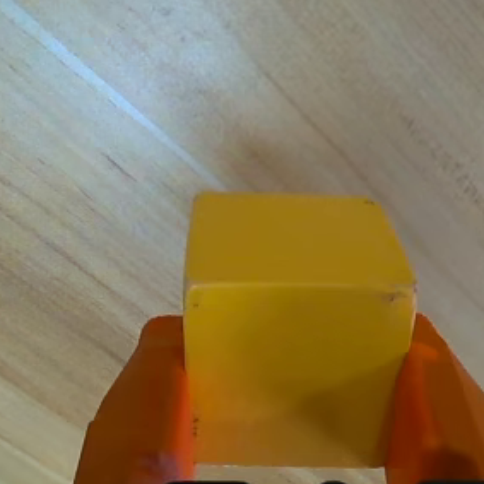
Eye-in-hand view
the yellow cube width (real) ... 4 centimeters
